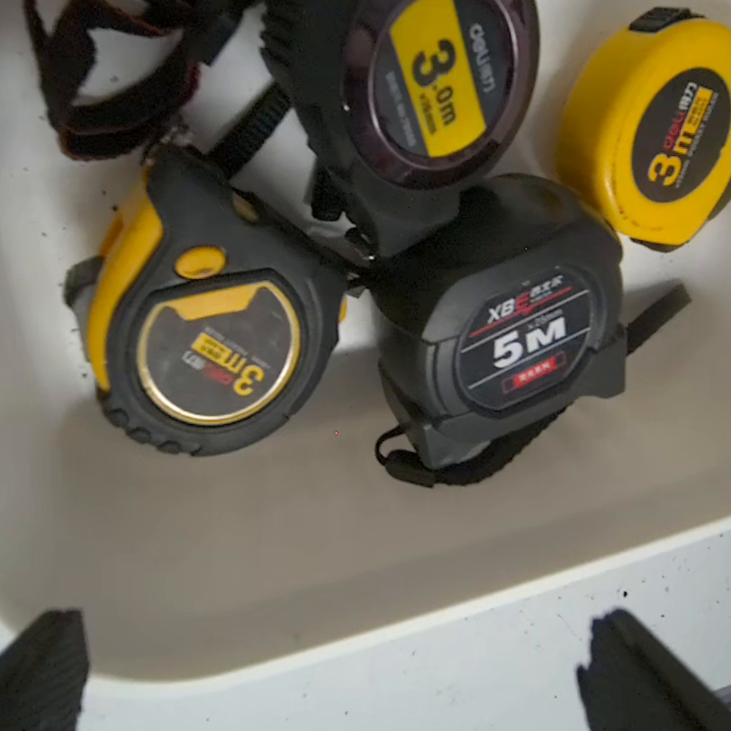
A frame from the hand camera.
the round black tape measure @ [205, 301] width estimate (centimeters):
6.0
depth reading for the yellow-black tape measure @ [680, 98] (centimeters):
16.1
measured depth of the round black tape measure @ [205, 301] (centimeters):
14.2
